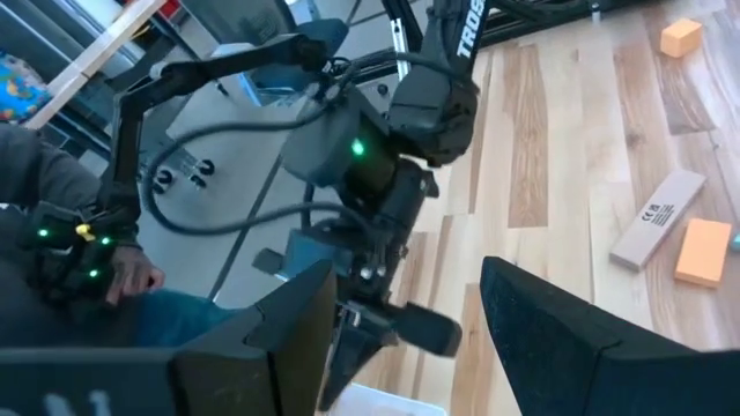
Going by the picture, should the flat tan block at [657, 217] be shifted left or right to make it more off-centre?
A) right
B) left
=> A
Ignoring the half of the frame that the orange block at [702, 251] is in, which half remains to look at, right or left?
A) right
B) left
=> B
